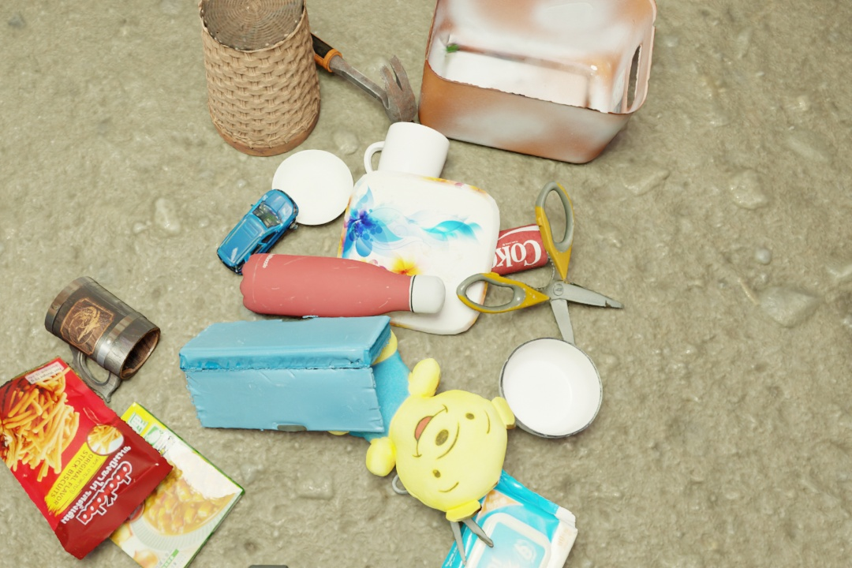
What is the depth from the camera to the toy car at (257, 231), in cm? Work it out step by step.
Opposite edges: (290, 197), (225, 265)
Real size across the view ≈ 11.7 cm
Size in the image = √((290 - 225)² + (265 - 197)²) = 94 px
Focal length ≈ 720 px
Depth = focal length × real size / size in the image = 720 × 11.7 / 94 = 89.6 cm
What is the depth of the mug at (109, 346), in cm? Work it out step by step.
Opposite edges: (55, 297), (138, 370)
Real size across the view ≈ 13.1 cm
Size in the image = √((138 - 55)² + (370 - 297)²) = 111 px
Depth = focal length × real size / size in the image = 720 × 13.1 / 111 = 85.0 cm
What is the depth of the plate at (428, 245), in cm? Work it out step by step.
Opposite edges: (418, 175), (418, 331)
Real size across the view ≈ 18.8 cm
Size in the image = 331 - 175 = 156 px
Depth = focal length × real size / size in the image = 720 × 18.8 / 156 = 86.8 cm
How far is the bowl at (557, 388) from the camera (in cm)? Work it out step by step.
Opposite edges: (499, 387), (602, 387)
Real size across the view ≈ 12.0 cm
Size in the image = 602 - 499 = 103 px
Depth = focal length × real size / size in the image = 720 × 12.0 / 103 = 83.9 cm
